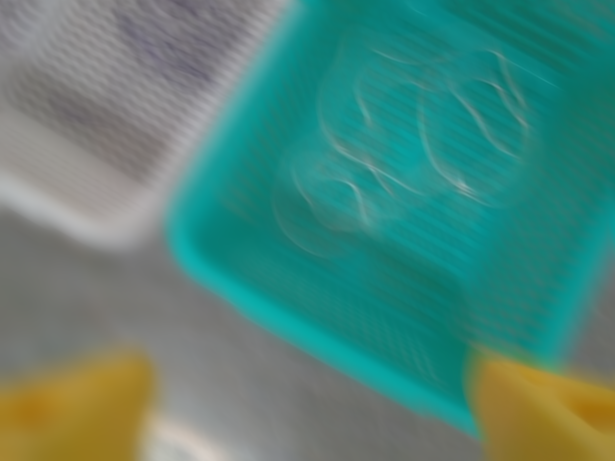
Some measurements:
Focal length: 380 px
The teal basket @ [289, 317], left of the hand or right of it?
Left.
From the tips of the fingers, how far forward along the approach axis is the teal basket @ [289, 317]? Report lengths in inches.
4.7 inches.
